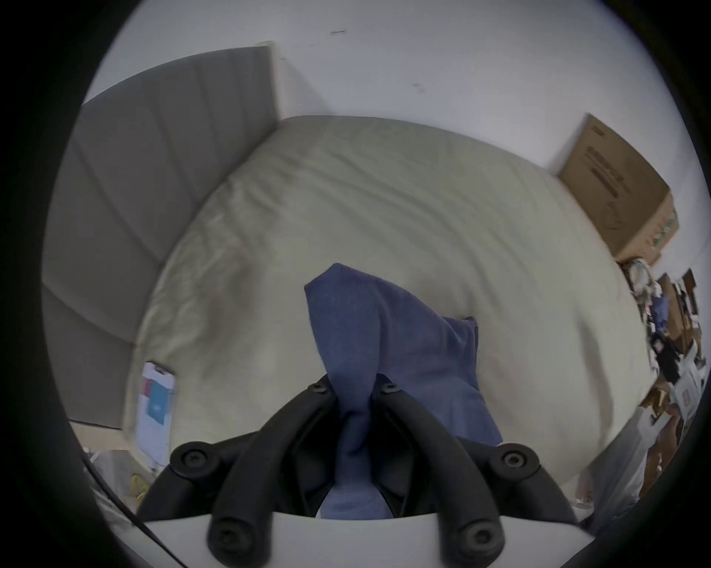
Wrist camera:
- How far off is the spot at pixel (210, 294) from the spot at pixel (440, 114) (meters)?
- About 1.030 meters apart.
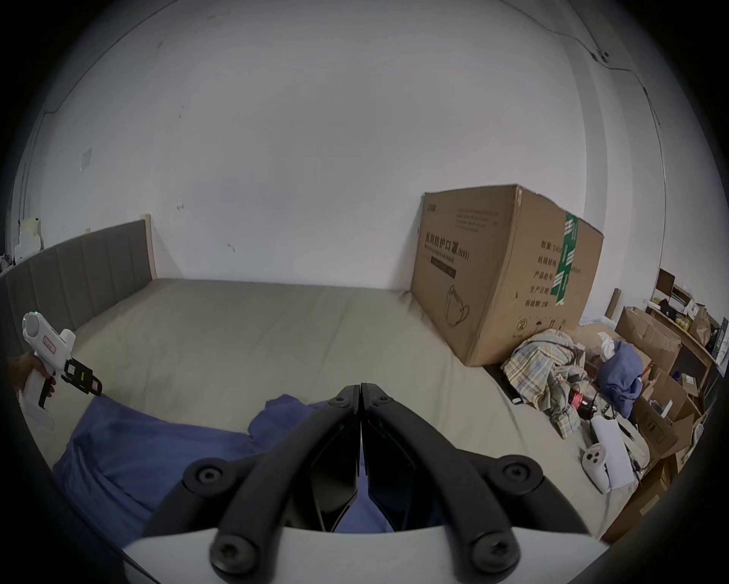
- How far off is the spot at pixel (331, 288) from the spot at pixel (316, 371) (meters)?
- About 0.564 meters apart.
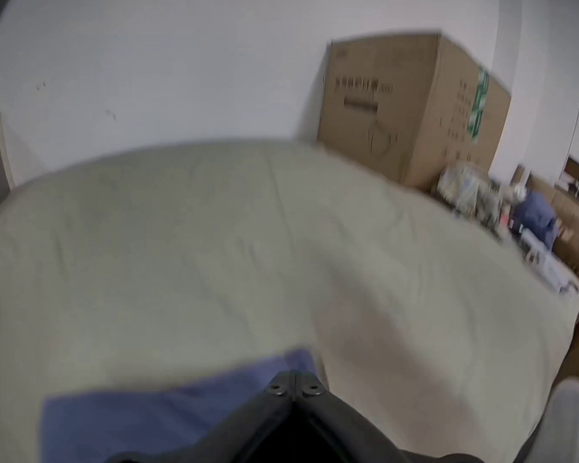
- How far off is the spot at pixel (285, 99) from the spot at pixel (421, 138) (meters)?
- About 0.644 meters apart.
